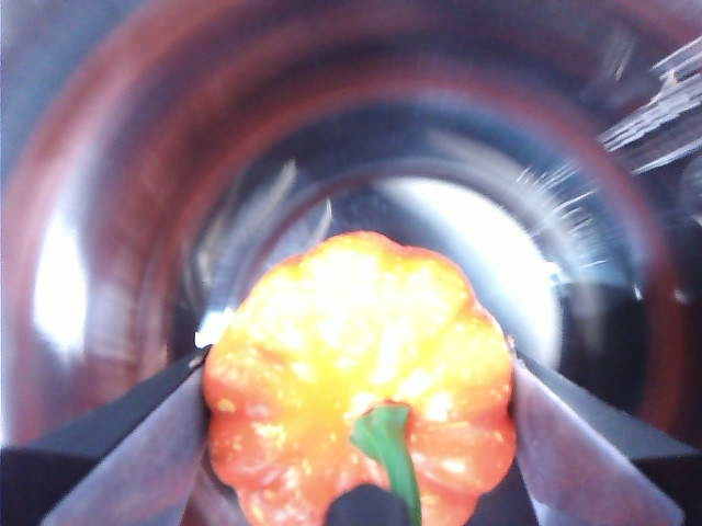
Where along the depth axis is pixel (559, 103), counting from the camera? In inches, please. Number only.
6.8
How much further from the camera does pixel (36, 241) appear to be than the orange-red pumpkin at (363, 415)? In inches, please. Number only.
1.5
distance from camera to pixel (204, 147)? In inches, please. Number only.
6.8
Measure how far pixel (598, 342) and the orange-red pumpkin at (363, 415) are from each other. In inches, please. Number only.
5.5
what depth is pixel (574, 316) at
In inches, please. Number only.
8.3
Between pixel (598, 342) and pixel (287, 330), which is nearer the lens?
pixel (287, 330)
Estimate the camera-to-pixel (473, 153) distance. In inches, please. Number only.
7.9
